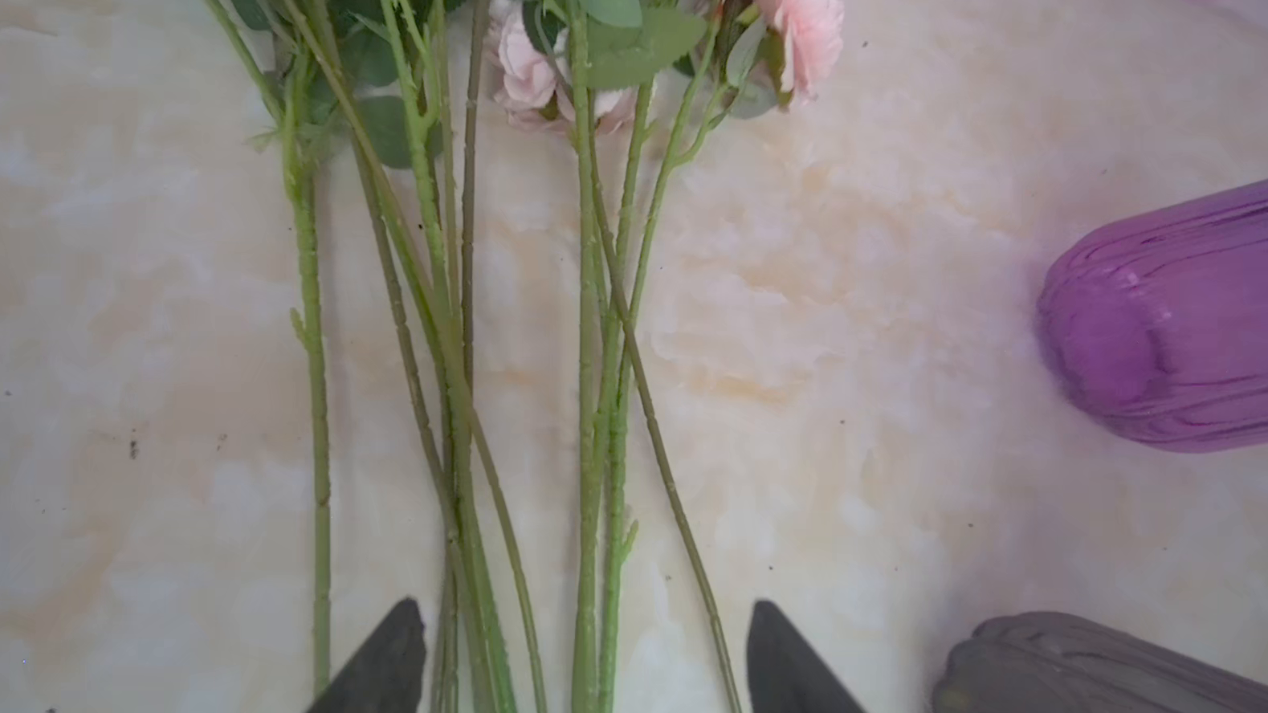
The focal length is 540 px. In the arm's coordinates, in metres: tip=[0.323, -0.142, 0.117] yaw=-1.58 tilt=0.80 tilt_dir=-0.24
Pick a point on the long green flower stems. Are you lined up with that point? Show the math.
Long green flower stems: at (462, 426)
Where the gripper would land if lowered vertically: (505, 571)
Offset right in the image: about -0.018 m
Offset up in the image: about 0.046 m
Image right, in the arm's axes = (cos(yaw), sin(yaw)) = (cos(-1.58), sin(-1.58)) = (-0.009, -1.000)
Image up, in the arm's axes = (-sin(yaw), cos(yaw)) = (1.000, -0.009)
Move = offset right * image right + offset up * image up = -0.018 * (-0.009, -1.000) + 0.046 * (1.000, -0.009) = (0.046, 0.018) m
New position = tip + move = (0.323, -0.142) + (0.046, 0.018) = (0.369, -0.124) m
Distance to move = sqrt(0.046^2 + 0.018^2) = 0.049 m
Lined up (within 0.02 m)? 0.049 >= 0.02, so no
